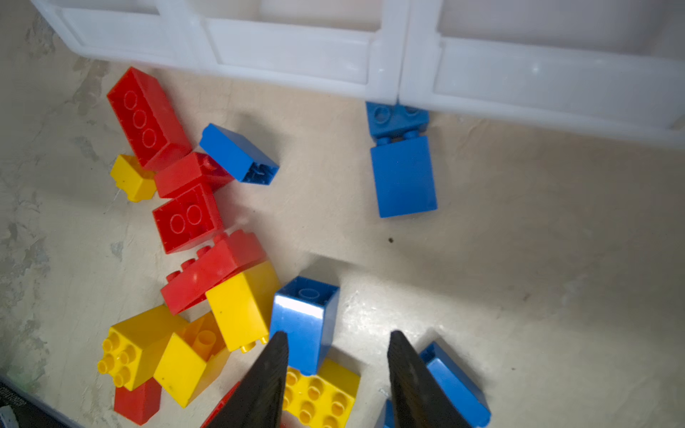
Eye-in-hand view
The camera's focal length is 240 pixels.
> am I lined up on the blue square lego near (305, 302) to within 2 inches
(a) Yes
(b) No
(a) Yes
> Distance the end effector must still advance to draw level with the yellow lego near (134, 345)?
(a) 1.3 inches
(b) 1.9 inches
(b) 1.9 inches
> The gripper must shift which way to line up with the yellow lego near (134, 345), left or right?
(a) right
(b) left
(b) left
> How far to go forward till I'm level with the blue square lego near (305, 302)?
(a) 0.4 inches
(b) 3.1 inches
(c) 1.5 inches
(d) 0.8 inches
(c) 1.5 inches
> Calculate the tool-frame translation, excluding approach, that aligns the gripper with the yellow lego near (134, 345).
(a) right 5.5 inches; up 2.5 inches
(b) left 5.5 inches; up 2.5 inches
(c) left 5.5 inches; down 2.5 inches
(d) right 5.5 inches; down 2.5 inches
(c) left 5.5 inches; down 2.5 inches
